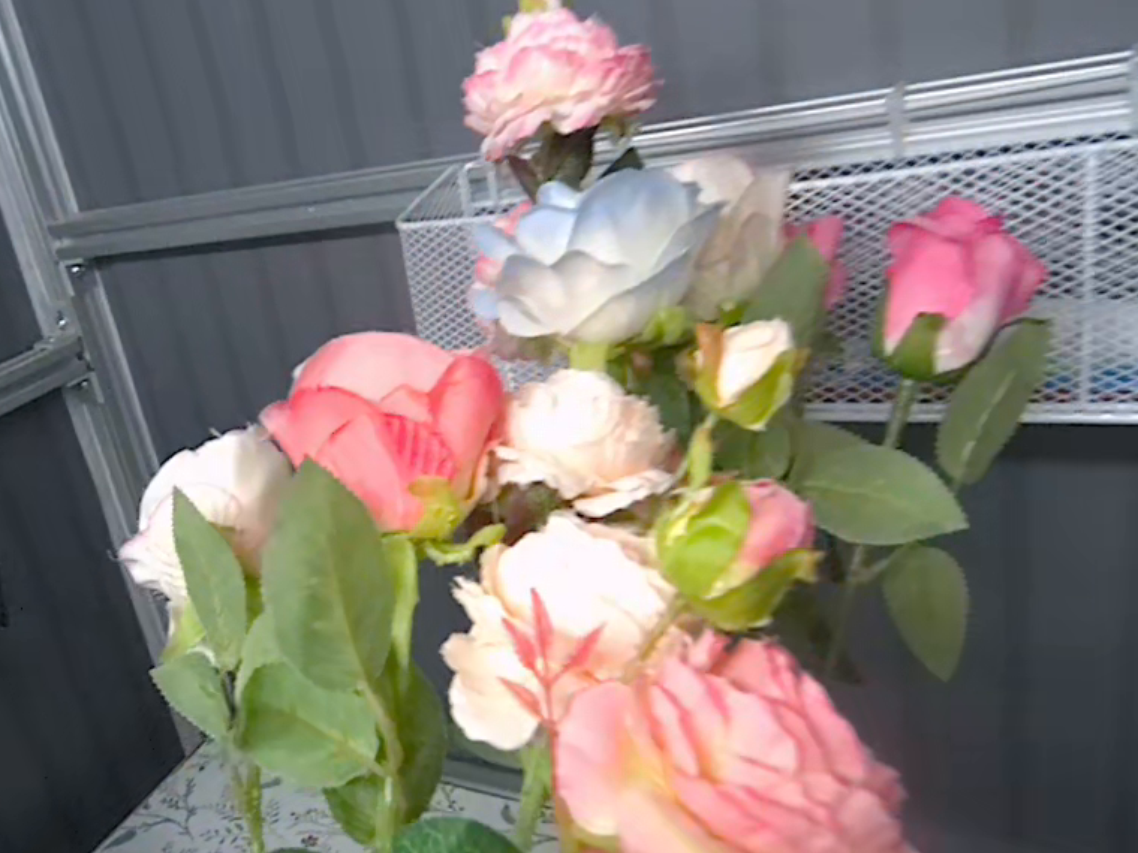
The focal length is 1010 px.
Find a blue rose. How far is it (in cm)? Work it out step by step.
Position in the image: (586, 267)
Opposite edges: (477, 253), (693, 259)
Apparent size = √((693 − 477)² + (259 − 253)²) = 216 px
Actual size ≈ 7.1 cm
Depth = focal length × actual size ÷ apparent size = 1010 × 7.1 ÷ 216 = 33.2 cm
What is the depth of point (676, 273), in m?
0.324
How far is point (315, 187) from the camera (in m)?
0.721
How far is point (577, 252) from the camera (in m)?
0.317
